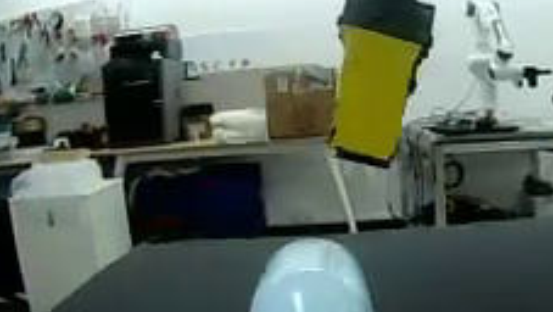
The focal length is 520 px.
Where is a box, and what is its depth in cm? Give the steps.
Pixel: (298, 93)
Opposite edges: (300, 67), (300, 137)
Size in the image = 137 − 67 = 70 px
Real size ≈ 34.8 cm
Distance = focal length × real size ÷ size in the image = 520 × 34.8 ÷ 70 = 258.5 cm
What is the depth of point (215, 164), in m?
3.001
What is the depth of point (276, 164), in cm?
314.7
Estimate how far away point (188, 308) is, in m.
0.479
